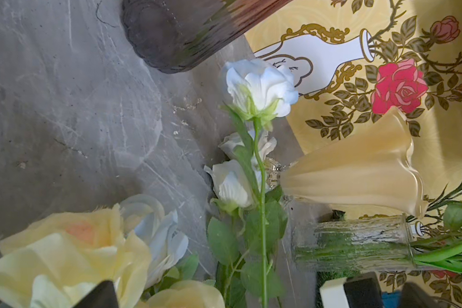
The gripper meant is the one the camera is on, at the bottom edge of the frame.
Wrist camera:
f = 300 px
### How far does the hand have to reach forward to get level with the soft cream bloom seen at (73, 250)? (Unit: cm)
~4.5 cm

### Tell me whether the soft cream bloom seen at (73, 250) sits left of the fingers. (yes/no)
yes

